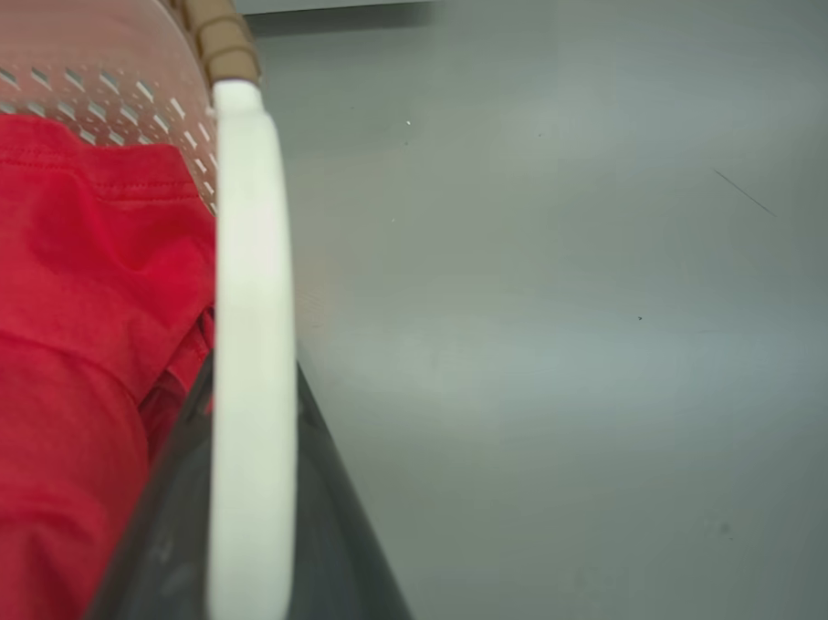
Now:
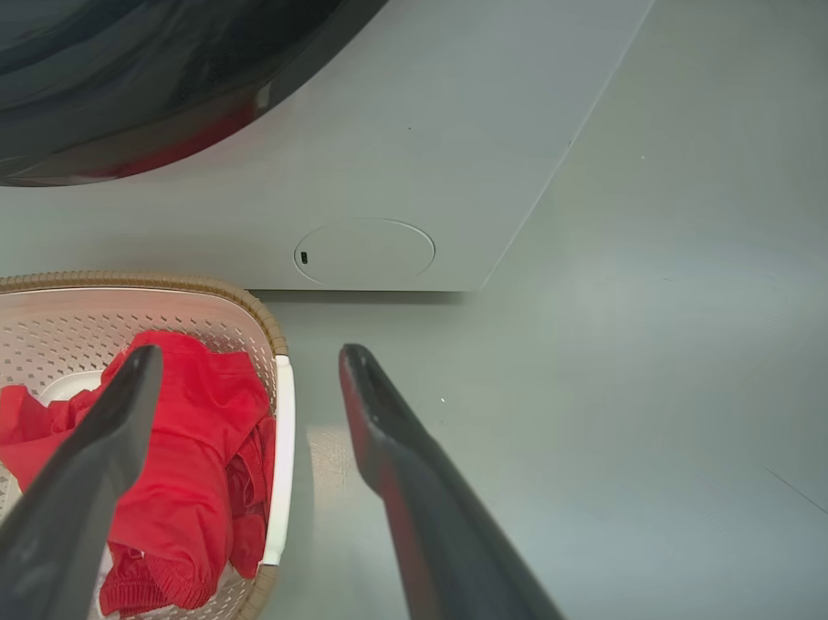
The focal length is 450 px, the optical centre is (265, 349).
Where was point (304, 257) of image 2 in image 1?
out of view
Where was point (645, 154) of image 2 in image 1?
out of view
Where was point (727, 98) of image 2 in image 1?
out of view
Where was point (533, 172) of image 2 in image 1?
out of view
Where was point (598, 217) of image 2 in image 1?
out of view
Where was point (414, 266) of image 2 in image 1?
out of view
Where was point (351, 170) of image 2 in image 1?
out of view
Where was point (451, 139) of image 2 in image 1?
out of view
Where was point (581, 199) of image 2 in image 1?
out of view
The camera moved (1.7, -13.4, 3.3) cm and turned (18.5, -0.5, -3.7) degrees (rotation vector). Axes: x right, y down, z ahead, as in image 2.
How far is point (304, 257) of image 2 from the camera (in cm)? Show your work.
Match in image 1: out of view, so can't triangulate
Depth by eye ≈ 38.1 cm
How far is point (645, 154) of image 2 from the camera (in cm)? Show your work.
Match in image 1: out of view, so can't triangulate
Depth by eye ≈ 45.9 cm
